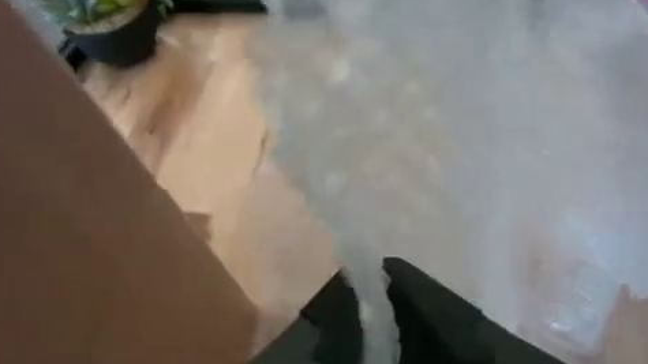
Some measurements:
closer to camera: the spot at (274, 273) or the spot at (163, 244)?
The spot at (163, 244).
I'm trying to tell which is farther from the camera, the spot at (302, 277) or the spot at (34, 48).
The spot at (302, 277).
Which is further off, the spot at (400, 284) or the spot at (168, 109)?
The spot at (168, 109).
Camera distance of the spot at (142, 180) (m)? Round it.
Approx. 0.18 m.
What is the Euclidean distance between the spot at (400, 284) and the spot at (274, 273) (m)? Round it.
Approx. 0.28 m.
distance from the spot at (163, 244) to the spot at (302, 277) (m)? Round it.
Approx. 0.17 m.
